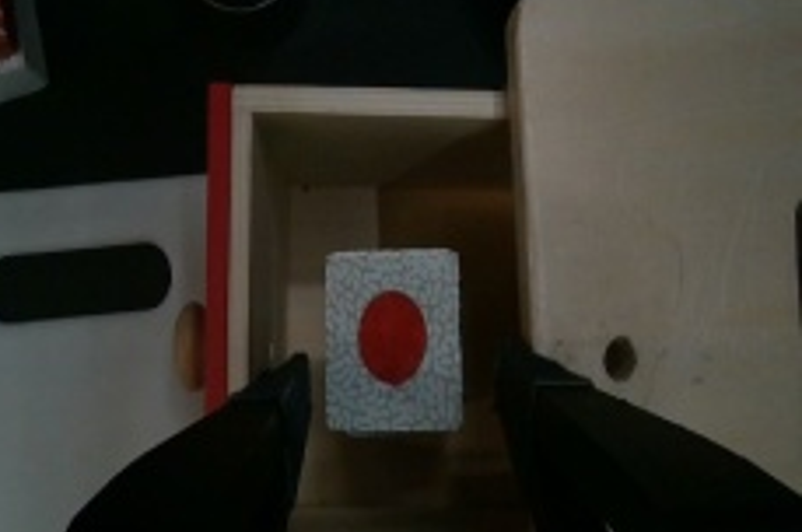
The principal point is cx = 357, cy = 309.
Give the 3D coordinates of the sushi relative to the camera origin, in centimetres, with the axis convention x right, y down, z forward. -> (1.0, 0.5, 15.6)
